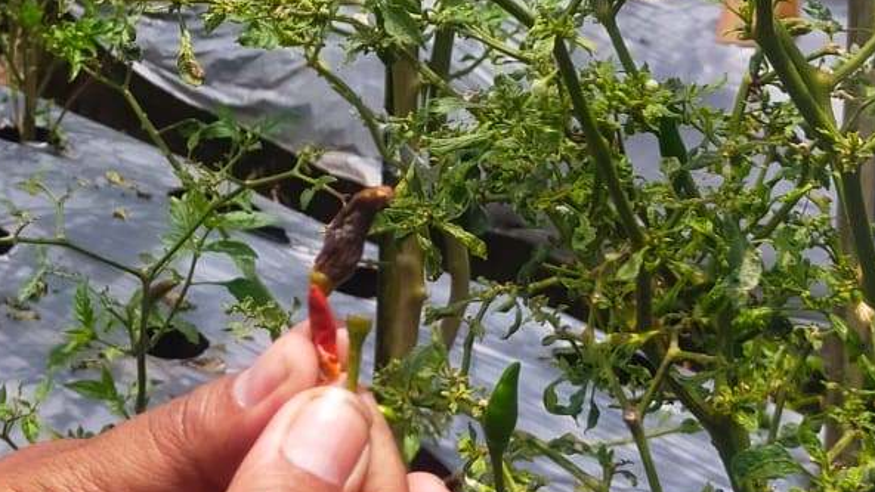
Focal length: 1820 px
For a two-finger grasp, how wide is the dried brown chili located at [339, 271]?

About 8 mm.

